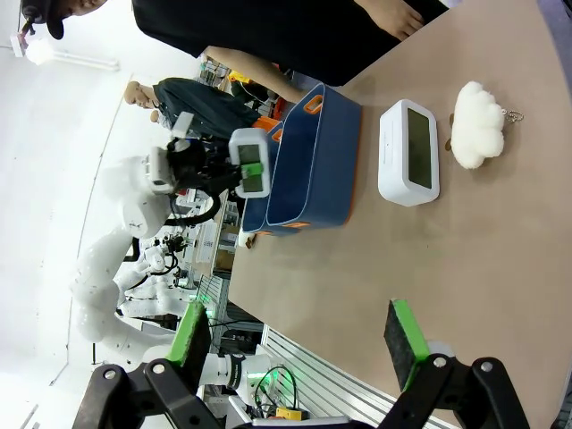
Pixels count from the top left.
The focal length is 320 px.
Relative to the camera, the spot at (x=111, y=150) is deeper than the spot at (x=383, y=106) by 4.4 m.
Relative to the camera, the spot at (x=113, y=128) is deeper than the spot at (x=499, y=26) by 4.7 m.
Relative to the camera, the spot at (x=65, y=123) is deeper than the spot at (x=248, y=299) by 3.5 m.
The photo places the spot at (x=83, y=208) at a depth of 4.6 m.
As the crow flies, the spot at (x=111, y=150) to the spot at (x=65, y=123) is 1.0 m.
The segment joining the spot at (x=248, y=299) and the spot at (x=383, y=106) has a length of 0.7 m.
